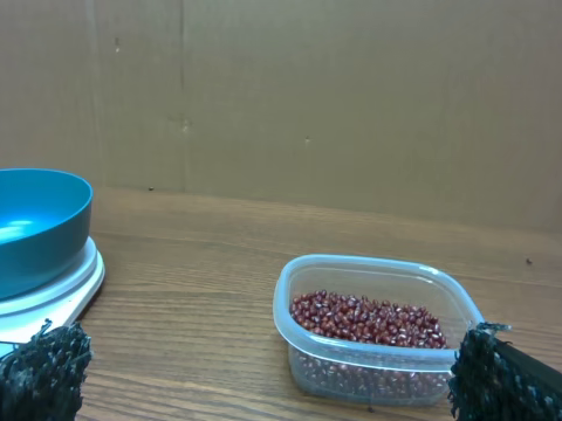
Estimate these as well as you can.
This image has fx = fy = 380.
depth from camera for the spot at pixel <351, 116>
Round it.
Answer:
About 56 centimeters
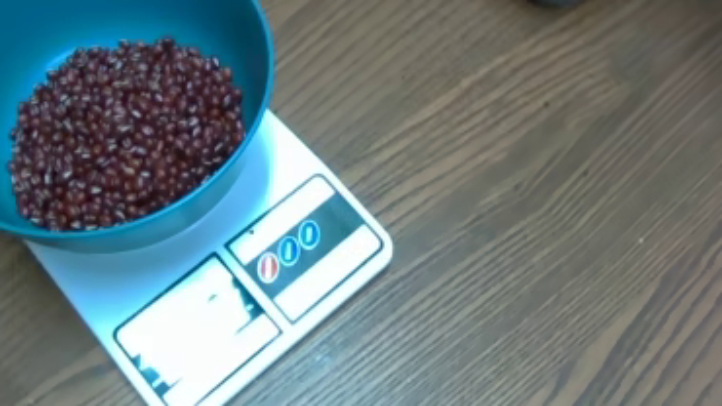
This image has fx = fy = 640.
depth from camera for the spot at pixel <549, 348>
Round it.
Answer:
About 35 centimeters
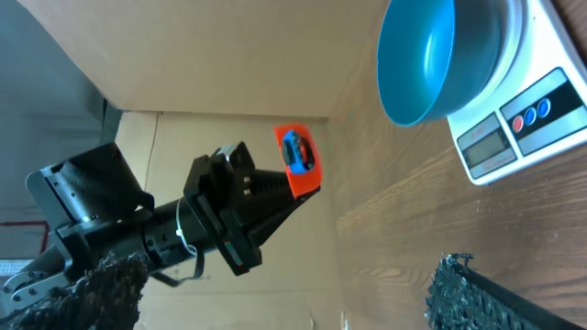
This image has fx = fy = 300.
depth from camera for the spot at pixel <316, 243>
Round it.
Answer:
About 101 centimeters
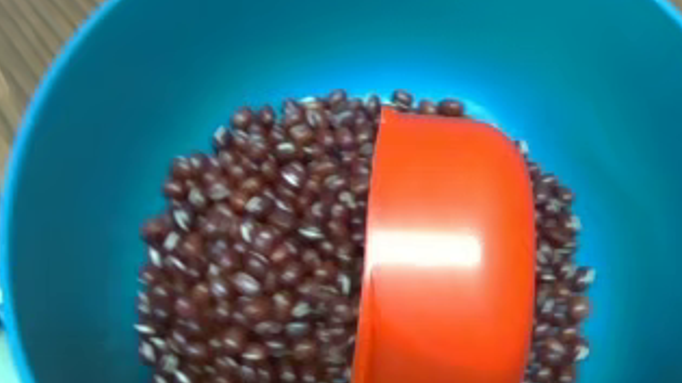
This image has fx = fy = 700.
depth from camera for the spot at pixel <224, 247>
Round it.
Answer:
About 19 centimeters
